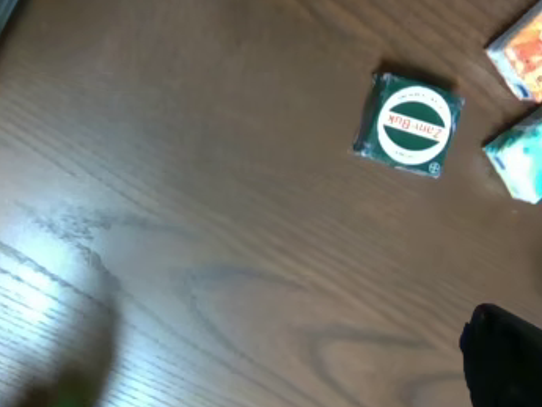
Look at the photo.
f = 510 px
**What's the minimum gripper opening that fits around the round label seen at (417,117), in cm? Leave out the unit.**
5.4

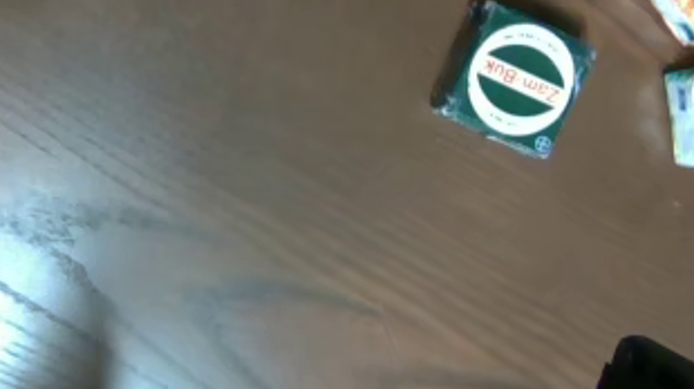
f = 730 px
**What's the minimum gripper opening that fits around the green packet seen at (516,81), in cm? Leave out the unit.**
6.3

